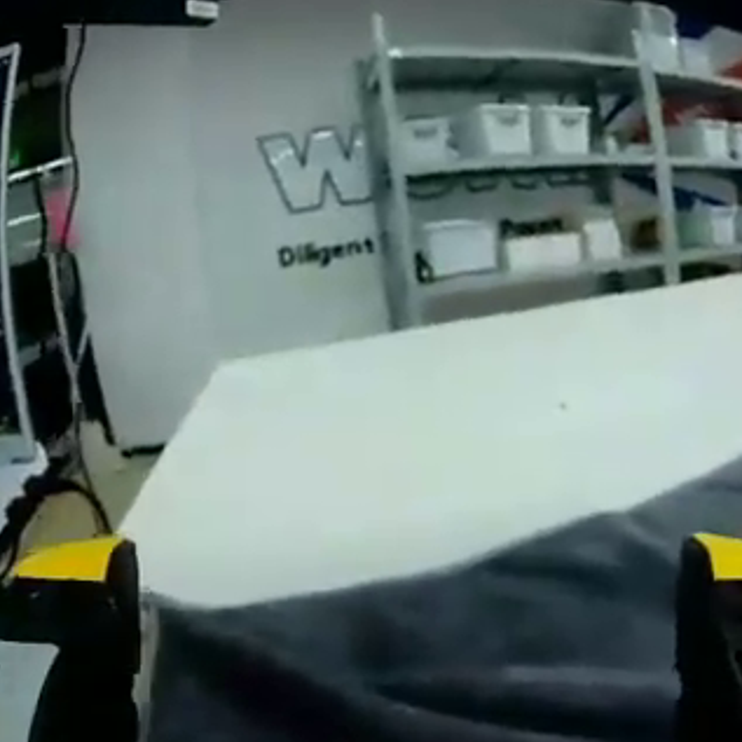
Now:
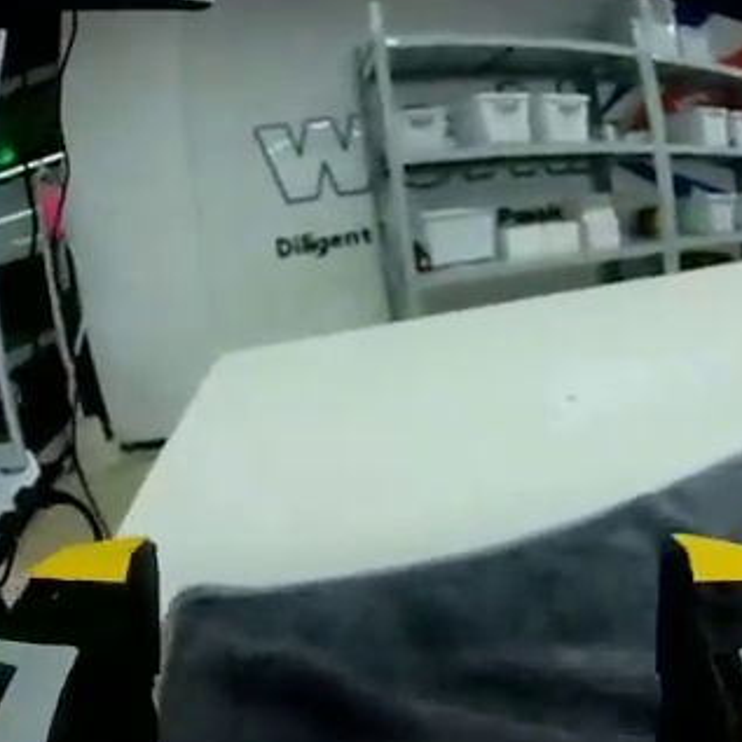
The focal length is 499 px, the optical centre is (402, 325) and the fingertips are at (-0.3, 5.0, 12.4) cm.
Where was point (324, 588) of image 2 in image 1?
[313, 596]
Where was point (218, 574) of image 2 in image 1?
[207, 581]
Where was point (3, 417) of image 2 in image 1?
[15, 410]
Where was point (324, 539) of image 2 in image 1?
[316, 546]
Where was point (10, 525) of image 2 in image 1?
[19, 510]
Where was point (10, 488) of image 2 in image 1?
[20, 476]
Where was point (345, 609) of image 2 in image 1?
[333, 616]
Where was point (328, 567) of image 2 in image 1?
[321, 574]
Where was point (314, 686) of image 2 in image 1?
[301, 693]
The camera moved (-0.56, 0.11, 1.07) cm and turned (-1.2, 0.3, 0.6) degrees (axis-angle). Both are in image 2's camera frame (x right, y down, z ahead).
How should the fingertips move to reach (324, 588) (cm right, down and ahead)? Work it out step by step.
In image 1: (313, 596)
Lens distortion: too large to triangulate
Depth ≈ 28.6 cm
Right of the camera ≈ -5.0 cm
Down from the camera ≈ 16.9 cm
From the fingertips = (right, down, depth) - fingertips = (-5.0, 16.9, 28.6) - (-0.3, 5.0, 12.4) = (-4.7, 11.9, 16.2) cm
Between the fingers? no
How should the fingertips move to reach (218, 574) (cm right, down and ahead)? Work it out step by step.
In image 1: (207, 581)
Lens distortion: too large to triangulate
Depth ≈ 30.5 cm
Right of the camera ≈ -13.0 cm
Down from the camera ≈ 17.7 cm
From the fingertips = (right, down, depth) - fingertips = (-13.0, 17.7, 30.5) - (-0.3, 5.0, 12.4) = (-12.7, 12.7, 18.1) cm
Between the fingers? no
